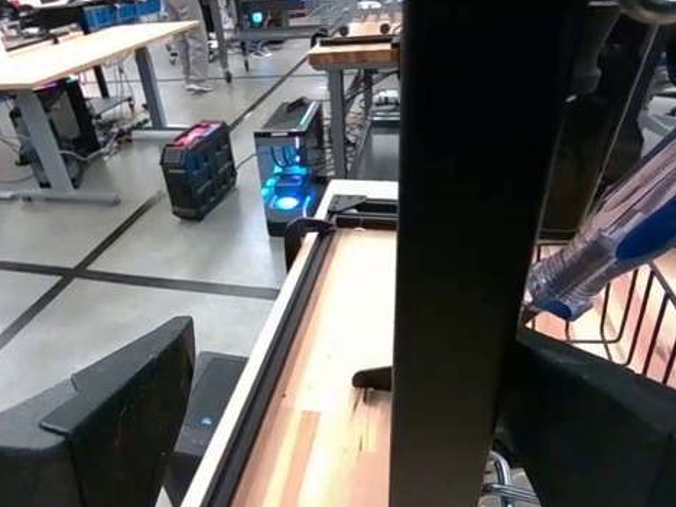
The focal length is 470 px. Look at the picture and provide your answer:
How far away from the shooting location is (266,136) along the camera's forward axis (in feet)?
6.795

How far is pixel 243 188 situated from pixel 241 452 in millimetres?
2432

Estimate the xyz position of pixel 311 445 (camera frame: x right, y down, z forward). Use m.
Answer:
(-0.026, 0.182, 0.439)

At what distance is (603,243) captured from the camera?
17.9 cm

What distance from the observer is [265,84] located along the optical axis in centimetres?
449.5

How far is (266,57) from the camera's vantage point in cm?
531.9

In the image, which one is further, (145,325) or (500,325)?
(145,325)

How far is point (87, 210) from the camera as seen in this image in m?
2.632

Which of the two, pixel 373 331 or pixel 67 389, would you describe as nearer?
pixel 67 389

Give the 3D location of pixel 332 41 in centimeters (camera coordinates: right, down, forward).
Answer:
(-2.5, -87.5, 193.9)

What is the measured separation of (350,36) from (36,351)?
1773mm

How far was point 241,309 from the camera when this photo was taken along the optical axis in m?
1.826

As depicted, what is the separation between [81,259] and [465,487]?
96.85 inches

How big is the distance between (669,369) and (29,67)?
2886 millimetres

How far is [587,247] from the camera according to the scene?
0.185m

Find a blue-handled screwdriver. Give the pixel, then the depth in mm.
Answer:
(643, 211), 167 mm

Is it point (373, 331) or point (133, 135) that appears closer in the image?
point (373, 331)

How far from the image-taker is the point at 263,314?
1795mm
